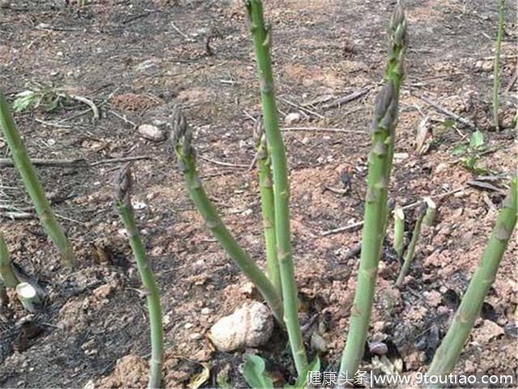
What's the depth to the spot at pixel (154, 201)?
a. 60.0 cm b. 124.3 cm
b. 124.3 cm
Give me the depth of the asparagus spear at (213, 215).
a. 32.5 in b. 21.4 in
a. 32.5 in
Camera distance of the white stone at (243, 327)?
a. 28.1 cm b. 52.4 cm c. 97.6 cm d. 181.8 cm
c. 97.6 cm
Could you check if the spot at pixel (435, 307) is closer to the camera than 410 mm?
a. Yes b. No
b. No
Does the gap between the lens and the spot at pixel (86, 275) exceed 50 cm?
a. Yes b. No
a. Yes
